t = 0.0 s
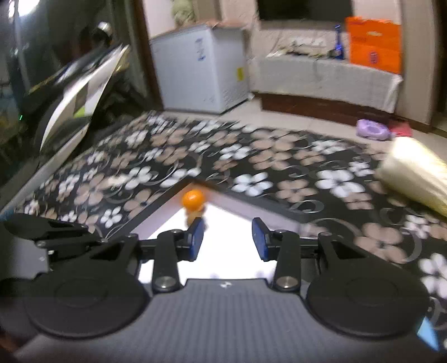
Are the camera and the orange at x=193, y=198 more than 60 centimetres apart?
No.
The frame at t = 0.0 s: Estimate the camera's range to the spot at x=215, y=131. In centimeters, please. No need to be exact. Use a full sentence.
Relative to the camera, the spot at x=215, y=131 sits at a depth of 51 centimetres.
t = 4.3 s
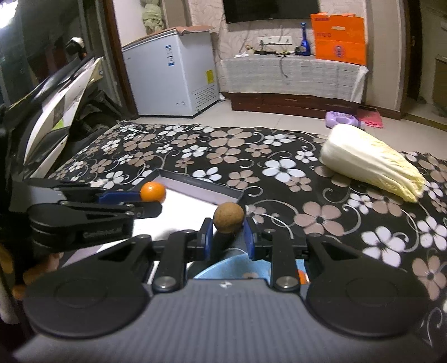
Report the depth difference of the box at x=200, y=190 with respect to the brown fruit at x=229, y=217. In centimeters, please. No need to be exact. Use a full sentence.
The box at x=200, y=190 is more remote from the camera than the brown fruit at x=229, y=217 by 18 centimetres.
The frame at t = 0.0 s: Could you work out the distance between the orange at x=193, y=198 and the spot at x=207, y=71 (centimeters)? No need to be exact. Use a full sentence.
The real-world distance between the orange at x=193, y=198 and the spot at x=207, y=71 is approximately 167 centimetres.
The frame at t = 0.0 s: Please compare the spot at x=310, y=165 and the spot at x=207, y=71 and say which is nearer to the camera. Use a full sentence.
Looking at the spot at x=310, y=165 and the spot at x=207, y=71, what sits nearer the lens is the spot at x=310, y=165.
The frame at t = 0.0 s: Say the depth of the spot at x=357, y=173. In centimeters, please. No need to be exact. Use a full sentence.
The camera is separated from the spot at x=357, y=173 by 31 centimetres.
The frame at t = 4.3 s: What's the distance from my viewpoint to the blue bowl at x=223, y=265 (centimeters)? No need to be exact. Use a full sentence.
The camera is separated from the blue bowl at x=223, y=265 by 20 centimetres.
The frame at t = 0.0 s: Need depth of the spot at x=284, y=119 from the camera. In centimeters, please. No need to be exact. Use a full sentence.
The spot at x=284, y=119 has a depth from the camera of 166 centimetres.
